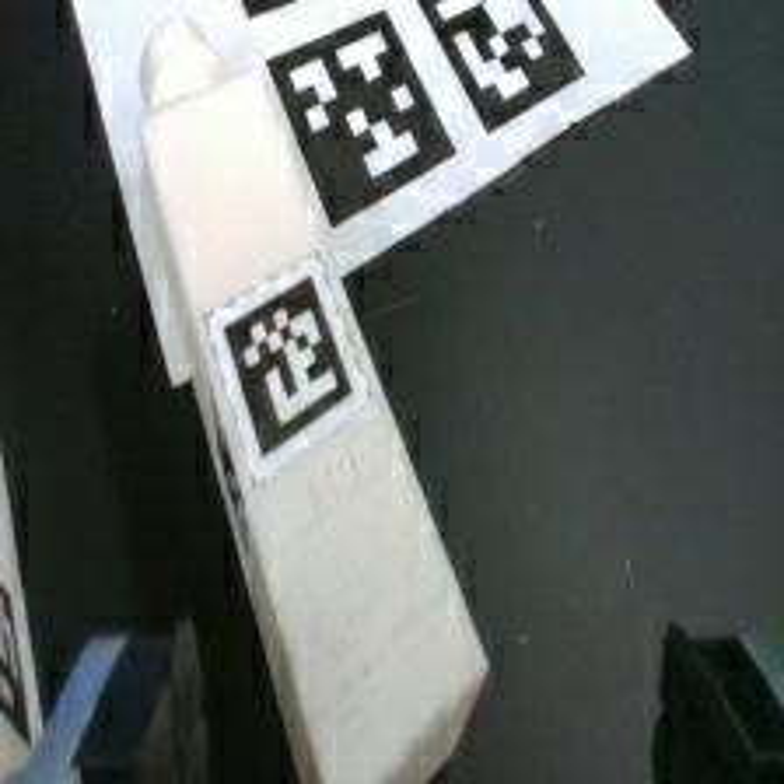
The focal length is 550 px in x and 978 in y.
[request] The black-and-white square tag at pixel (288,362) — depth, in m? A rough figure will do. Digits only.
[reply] 0.11
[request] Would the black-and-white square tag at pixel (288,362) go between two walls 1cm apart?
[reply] no
